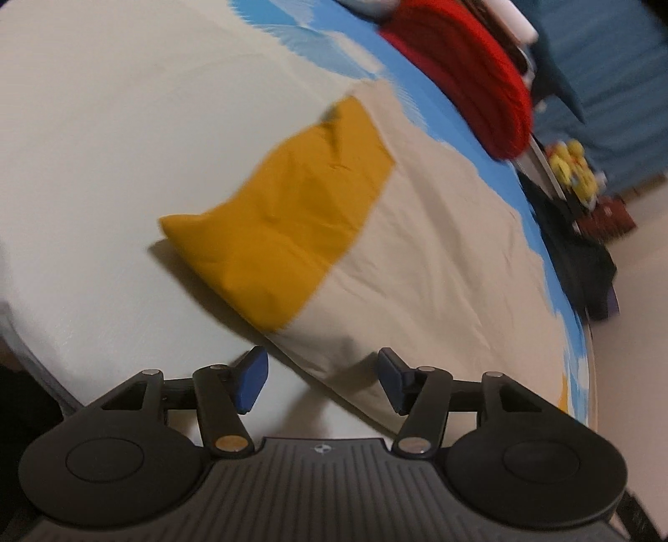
### camera to pixel x=421, y=236 distance pls
Roughly is fine.
10 inches

### What's nearer the camera in this picture, pixel x=562, y=152 or pixel x=539, y=415?
pixel x=539, y=415

### What's the range from the camera to pixel x=469, y=352? Roughly is fine.
9 inches

### Taking 63 inches as the threshold, is pixel x=580, y=237 beyond it from the camera? Answer yes or no.
no

### Depth of pixel x=370, y=321 from the viewer? Roughly is fine.
7 inches

### Please compute the straight-line distance between pixel x=469, y=352 and pixel x=213, y=532. Roughly is fine.
9 inches

